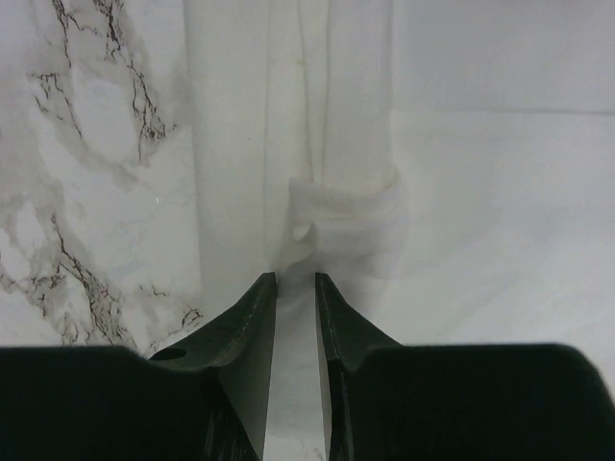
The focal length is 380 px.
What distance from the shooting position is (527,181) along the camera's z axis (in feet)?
0.498

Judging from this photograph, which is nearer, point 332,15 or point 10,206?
point 332,15

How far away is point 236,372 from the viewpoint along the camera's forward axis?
0.078 metres

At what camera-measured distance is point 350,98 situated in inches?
5.69

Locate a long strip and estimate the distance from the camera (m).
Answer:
(288,96), 0.150 m

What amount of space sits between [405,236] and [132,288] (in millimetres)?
131

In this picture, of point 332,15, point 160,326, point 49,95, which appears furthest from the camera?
point 160,326

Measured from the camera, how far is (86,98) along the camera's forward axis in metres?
0.159

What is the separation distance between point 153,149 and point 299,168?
65mm

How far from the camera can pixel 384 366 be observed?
3.7cm

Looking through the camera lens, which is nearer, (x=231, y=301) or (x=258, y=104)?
(x=258, y=104)

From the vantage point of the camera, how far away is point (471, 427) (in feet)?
0.098

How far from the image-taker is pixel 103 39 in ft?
0.497

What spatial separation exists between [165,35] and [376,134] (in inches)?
3.67

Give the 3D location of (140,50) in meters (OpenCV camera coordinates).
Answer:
(-0.069, -0.074, 0.152)

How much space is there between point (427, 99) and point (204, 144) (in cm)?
9.2

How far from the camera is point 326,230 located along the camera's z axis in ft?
0.516

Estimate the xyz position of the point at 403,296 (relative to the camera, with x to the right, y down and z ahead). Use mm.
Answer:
(42, 29, 170)
